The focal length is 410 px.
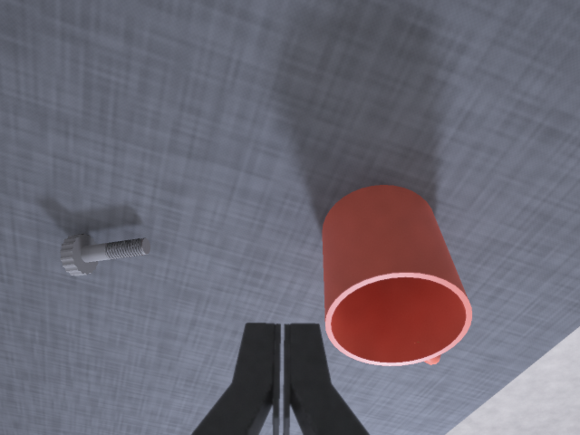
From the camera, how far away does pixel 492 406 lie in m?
1.848

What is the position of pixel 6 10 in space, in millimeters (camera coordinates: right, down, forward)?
(-142, -104, 204)

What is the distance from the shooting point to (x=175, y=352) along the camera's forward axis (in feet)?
1.226

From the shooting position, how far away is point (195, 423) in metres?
0.452

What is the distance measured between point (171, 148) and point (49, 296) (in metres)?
0.187

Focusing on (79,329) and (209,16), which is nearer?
(209,16)

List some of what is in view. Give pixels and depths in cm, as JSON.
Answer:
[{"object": "bolt", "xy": [86, 253], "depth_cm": 27.7}, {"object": "mug", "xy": [395, 306], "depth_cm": 26.9}]

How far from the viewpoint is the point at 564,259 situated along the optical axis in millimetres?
287

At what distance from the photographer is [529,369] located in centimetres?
166.8

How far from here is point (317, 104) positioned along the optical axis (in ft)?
0.744

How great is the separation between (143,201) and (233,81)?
10.6 centimetres

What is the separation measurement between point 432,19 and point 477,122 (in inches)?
2.52

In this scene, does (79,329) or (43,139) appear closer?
(43,139)

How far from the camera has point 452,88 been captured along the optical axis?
0.218 meters

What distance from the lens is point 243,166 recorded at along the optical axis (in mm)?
253

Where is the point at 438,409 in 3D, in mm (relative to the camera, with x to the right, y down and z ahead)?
(151, 195, 413)

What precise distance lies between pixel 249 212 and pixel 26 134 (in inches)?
5.62
